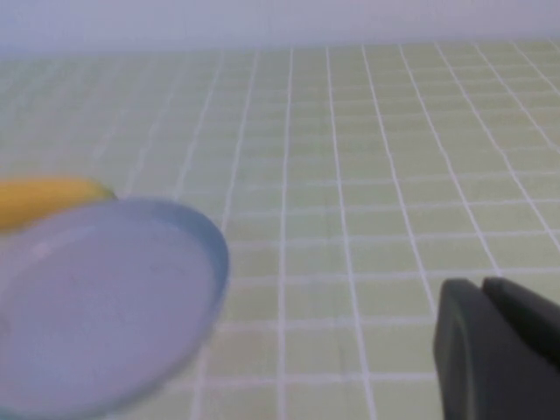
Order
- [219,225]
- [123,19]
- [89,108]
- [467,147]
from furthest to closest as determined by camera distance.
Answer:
1. [123,19]
2. [89,108]
3. [467,147]
4. [219,225]

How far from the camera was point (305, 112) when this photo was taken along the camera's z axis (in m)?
0.64

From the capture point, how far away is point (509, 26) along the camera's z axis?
793 millimetres

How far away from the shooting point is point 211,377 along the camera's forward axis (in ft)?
1.08

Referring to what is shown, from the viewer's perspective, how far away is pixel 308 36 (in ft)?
2.68

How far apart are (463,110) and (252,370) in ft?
1.39

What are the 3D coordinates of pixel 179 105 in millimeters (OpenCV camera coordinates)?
(-126, -148, 679)

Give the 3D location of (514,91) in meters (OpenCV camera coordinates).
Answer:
(0.285, -0.157, 0.647)

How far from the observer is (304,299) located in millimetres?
378

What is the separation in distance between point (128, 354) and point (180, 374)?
37mm

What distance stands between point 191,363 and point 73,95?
1.676ft

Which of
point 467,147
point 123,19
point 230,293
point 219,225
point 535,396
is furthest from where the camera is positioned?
point 123,19

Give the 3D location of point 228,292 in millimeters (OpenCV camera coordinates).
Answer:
(-36, 53, 390)

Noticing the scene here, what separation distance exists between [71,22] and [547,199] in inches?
27.66

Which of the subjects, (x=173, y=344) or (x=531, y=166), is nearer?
(x=173, y=344)

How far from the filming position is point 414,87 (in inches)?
26.73

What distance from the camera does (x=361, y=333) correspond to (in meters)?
0.35

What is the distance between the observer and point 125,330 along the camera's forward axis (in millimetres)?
357

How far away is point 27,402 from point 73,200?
0.18 m

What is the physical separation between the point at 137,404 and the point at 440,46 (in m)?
0.69

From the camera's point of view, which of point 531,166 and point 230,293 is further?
point 531,166

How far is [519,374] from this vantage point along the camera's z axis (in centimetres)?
8.1

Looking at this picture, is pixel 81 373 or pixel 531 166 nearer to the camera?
pixel 81 373
